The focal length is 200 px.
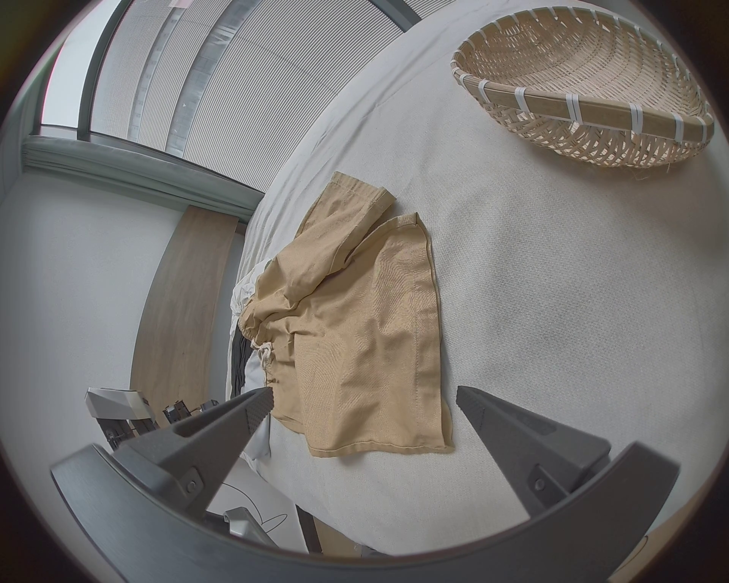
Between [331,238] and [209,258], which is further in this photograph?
[209,258]

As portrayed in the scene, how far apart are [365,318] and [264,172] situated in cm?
137.2

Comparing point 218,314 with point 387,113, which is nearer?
point 387,113

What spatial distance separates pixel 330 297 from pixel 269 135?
122.4 cm

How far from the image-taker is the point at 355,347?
0.680 feet

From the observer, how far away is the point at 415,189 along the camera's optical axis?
21.7 cm

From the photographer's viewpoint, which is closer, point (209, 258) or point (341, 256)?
point (341, 256)

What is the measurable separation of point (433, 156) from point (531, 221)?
0.148 metres

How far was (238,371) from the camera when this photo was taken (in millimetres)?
501

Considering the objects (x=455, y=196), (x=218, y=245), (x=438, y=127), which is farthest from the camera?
(x=218, y=245)

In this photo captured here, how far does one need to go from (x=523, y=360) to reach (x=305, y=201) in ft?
1.790

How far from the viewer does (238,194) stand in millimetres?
1096

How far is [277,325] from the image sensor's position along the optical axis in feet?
1.157

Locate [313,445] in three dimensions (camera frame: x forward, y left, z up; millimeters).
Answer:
(189, 58, -177)

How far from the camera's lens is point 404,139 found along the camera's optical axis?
0.253 metres

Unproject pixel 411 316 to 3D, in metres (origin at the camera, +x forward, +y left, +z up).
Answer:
(0.177, -0.044, -0.022)

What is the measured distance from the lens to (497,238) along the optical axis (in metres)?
0.139

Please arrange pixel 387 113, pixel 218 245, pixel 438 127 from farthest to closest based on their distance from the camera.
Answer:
pixel 218 245 > pixel 387 113 > pixel 438 127

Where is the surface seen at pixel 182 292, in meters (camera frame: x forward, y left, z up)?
(0.828, 0.974, 0.002)

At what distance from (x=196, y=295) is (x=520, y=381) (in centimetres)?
127.8

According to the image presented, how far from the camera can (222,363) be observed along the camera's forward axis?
83.9cm

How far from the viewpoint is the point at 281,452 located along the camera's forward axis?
323mm

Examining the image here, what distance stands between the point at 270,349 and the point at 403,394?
33.6 centimetres
